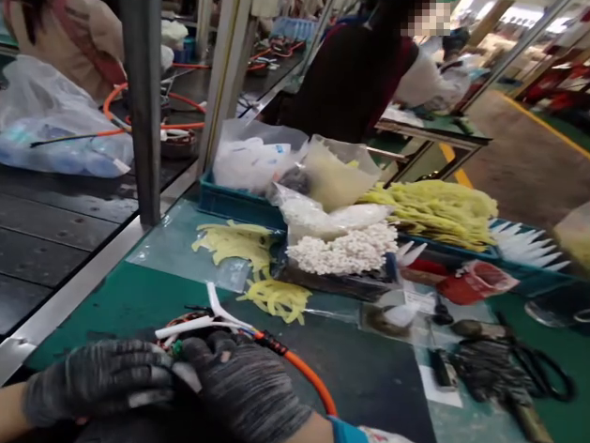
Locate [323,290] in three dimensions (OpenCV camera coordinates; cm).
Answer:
(5.0, 15.6, 51.4)

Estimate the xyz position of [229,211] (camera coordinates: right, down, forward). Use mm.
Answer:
(-133, -28, 604)

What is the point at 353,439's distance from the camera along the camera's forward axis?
8.46 inches

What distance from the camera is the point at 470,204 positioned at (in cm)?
66.8

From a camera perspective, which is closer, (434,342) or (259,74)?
(434,342)

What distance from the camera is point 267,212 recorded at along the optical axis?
0.624 metres

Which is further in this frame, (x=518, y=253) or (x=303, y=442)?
(x=518, y=253)

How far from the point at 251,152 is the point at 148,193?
0.663 feet

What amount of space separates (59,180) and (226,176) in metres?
0.369

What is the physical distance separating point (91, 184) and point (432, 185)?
0.683 metres

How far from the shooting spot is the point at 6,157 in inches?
20.68

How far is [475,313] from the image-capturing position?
60.9 cm

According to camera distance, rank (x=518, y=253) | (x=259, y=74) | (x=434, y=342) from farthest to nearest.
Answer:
(x=259, y=74) > (x=518, y=253) > (x=434, y=342)

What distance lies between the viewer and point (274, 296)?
1.538 feet

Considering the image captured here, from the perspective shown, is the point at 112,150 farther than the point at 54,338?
Yes

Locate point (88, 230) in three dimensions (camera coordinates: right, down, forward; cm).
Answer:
(-36.2, 1.4, 46.0)

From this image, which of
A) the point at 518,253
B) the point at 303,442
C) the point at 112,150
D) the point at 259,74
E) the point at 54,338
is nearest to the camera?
the point at 303,442

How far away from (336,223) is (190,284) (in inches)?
9.79

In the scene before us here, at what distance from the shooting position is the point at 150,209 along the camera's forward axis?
1.583 ft

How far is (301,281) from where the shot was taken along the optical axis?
1.643 feet

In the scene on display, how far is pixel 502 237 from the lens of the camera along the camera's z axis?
0.716 metres

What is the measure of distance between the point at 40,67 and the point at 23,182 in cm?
32.5

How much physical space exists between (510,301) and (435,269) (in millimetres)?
194
